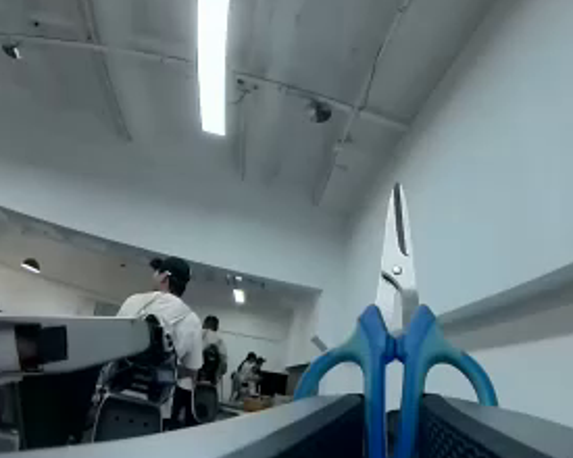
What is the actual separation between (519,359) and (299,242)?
283.2cm

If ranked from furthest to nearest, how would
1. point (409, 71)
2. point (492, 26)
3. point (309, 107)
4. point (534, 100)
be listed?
point (309, 107) → point (409, 71) → point (492, 26) → point (534, 100)

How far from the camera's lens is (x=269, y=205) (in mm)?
3693

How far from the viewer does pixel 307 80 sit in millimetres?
2437

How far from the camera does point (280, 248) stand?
349.1 cm

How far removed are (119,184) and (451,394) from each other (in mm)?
3734

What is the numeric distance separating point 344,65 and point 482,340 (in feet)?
6.879

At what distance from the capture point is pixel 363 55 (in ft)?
6.837

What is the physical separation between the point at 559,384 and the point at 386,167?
2231mm

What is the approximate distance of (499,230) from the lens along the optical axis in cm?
90.0

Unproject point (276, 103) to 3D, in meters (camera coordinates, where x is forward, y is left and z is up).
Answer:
(2.616, 0.120, 1.046)

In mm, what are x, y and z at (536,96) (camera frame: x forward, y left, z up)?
(819, -835, 494)

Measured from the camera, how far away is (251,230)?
3541 mm

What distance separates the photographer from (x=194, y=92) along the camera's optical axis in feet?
9.919

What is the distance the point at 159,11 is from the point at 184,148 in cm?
172.0

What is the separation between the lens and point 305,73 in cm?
239.1

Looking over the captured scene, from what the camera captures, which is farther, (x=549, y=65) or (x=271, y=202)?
(x=271, y=202)

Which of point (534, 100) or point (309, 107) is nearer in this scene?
point (534, 100)

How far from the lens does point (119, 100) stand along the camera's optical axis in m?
3.338

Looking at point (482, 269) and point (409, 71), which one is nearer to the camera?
point (482, 269)

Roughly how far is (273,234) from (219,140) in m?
1.199

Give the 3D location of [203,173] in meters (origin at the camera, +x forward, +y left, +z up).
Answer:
(3.746, 0.965, 0.626)

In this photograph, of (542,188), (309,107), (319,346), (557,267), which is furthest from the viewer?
(319,346)
